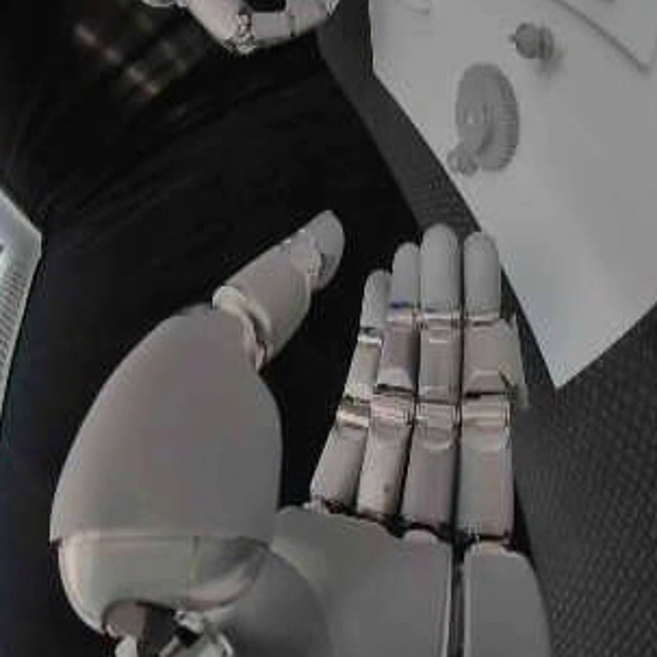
Input: Which would the camera see as farther away: the surface at (163, 215) or the surface at (484, 120)?
Output: the surface at (163, 215)
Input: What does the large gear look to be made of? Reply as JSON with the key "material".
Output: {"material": "plastic"}
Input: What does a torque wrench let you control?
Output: How tightly a fastener is turned
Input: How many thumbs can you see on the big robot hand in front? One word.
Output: One
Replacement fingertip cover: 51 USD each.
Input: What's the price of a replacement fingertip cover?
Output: 51 USD
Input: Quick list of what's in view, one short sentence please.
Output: A pale jointed robot hand, part of another robot hand at the top, some grey gear-like parts on a white sheet, and a dark textured surface.
Input: How far away from the viewer does the surface at (432, 116) sit, in meters?
Output: 0.259 m
Input: I'd like to know the distance between the toothed disc at pixel (482, 109) and the surface at (484, 120). [meters]
Output: 0.006 m
Input: Is the surface at (66, 217) farther from the camera than the toothed disc at pixel (482, 109), or is it the other way around?
Output: the surface at (66, 217)
